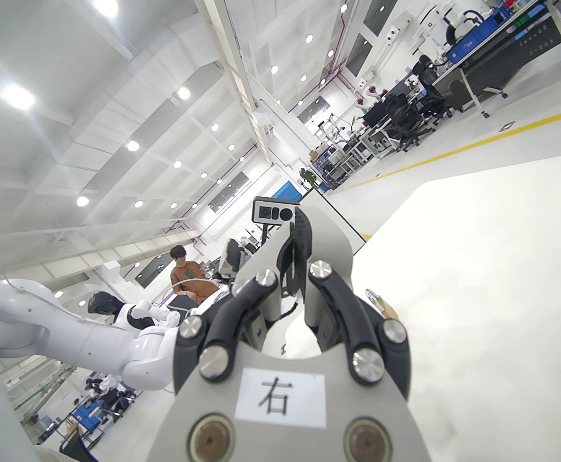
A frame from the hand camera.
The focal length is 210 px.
**please estimate depth for the point at column 440, row 67
A. 3.7m
B. 1.8m**
A.

**please estimate depth for the point at column 218, row 182
A. 2.0m
B. 1.1m
C. 6.7m
D. 3.6m**
C.

**please estimate depth for the point at column 326, row 160
A. 6.7m
B. 13.8m**
A.

**please estimate depth for the point at column 484, row 129
A. 10.6m
B. 5.0m
C. 2.3m
D. 22.5m**
C.

**please estimate depth for the point at column 118, row 125
A. 5.9m
B. 2.8m**
B.

**please estimate depth for the point at column 345, row 54
A. 6.4m
B. 3.4m
C. 12.2m**
A.

**Along the viewing direction, how far away is the point at column 116, row 206?
A. 19.1m
B. 4.2m
C. 9.0m
D. 2.0m**
B.

**If I drew a straight line from the point at column 218, row 182 to the point at column 345, row 54, how long would it be?
A. 8.4m
B. 5.8m
C. 2.8m
D. 4.0m**
B.

